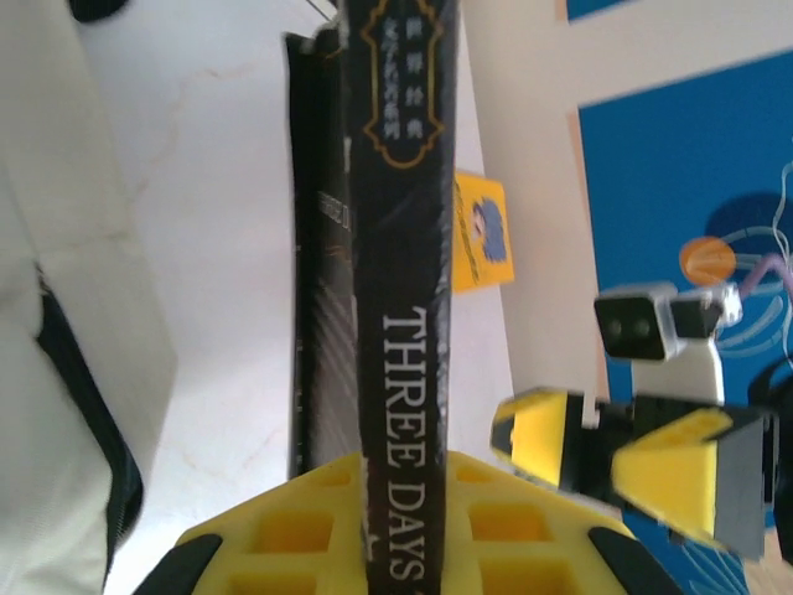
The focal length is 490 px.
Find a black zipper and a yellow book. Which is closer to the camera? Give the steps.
Black zipper: pixel (56, 340), depth ≈ 20.1 cm
Yellow book: pixel (483, 253), depth ≈ 63.1 cm
Compare the depths: 20.1 < 63.1
Closer: black zipper
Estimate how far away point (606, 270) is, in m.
0.670
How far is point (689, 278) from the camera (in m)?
0.620
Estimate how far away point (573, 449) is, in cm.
29.6
